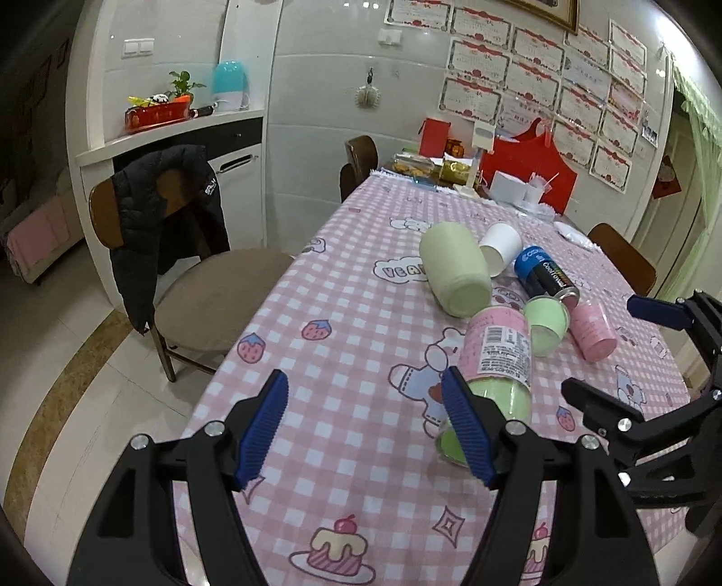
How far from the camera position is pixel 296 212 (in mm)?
1462

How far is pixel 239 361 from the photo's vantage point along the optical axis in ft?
0.739

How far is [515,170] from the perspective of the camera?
2.987ft

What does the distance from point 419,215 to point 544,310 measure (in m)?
0.342

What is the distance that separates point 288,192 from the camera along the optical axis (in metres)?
1.394

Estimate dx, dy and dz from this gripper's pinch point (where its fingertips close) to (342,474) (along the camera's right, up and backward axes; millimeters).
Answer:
(-15, -87, -37)

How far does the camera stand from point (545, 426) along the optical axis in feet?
0.688

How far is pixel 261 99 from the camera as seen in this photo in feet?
3.490

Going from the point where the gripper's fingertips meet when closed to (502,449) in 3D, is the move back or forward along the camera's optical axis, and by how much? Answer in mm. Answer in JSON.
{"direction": "back", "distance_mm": 64}

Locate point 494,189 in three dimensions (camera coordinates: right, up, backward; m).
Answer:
(0.451, 0.382, -0.825)

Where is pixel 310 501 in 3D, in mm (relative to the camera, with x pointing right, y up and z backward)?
(-35, -134, -149)

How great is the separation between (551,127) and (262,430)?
147.2 cm

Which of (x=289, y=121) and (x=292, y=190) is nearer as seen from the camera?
(x=289, y=121)

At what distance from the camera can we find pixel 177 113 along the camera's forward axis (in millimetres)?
673

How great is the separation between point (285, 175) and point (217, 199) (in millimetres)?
654

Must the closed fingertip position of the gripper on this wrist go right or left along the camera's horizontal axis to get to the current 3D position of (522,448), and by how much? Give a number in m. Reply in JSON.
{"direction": "right", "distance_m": 0.046}

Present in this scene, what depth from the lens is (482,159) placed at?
3.243ft

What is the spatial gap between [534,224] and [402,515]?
0.818m

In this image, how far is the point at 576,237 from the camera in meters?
0.655

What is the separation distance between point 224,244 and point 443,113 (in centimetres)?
106.9

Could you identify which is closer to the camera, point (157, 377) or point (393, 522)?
point (393, 522)

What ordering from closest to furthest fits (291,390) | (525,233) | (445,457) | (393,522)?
(393,522), (445,457), (291,390), (525,233)

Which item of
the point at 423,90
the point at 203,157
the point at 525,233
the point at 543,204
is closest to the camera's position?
the point at 525,233

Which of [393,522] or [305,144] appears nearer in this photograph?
[393,522]

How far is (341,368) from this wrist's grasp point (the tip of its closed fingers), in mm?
113

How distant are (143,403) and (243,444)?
1.139m

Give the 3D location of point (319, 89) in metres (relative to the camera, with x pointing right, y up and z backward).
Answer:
(-0.209, 0.999, -1.024)
